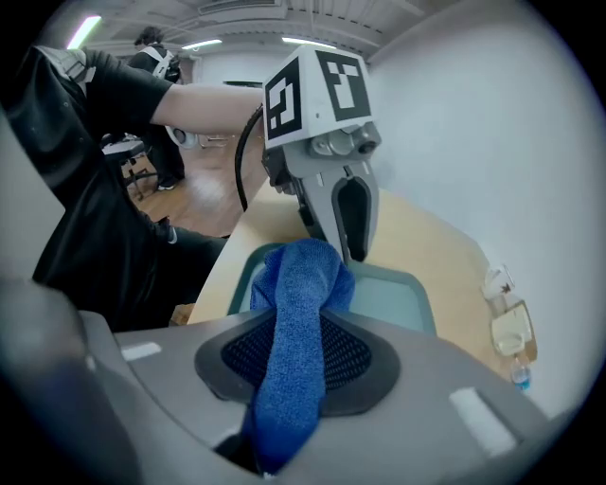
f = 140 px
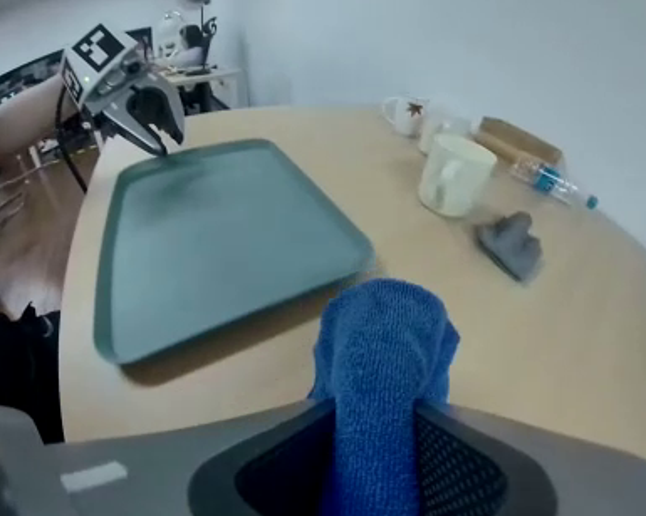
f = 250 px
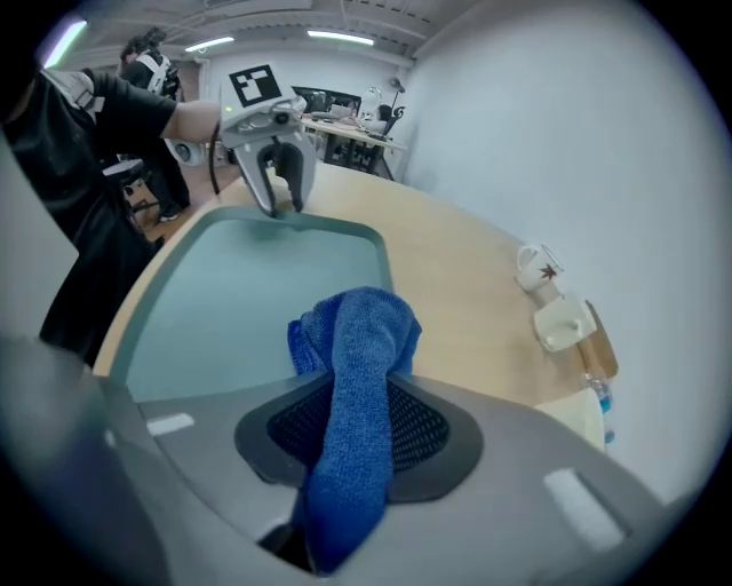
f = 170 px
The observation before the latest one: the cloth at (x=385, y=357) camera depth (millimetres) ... 97
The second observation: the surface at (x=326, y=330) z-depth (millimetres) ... 125
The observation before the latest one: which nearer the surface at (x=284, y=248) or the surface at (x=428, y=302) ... surface at (x=428, y=302)
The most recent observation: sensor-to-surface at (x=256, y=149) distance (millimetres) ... 155
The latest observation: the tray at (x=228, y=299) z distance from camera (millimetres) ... 133
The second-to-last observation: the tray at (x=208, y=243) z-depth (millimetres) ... 245
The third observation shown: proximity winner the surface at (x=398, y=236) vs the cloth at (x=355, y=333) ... cloth at (x=355, y=333)
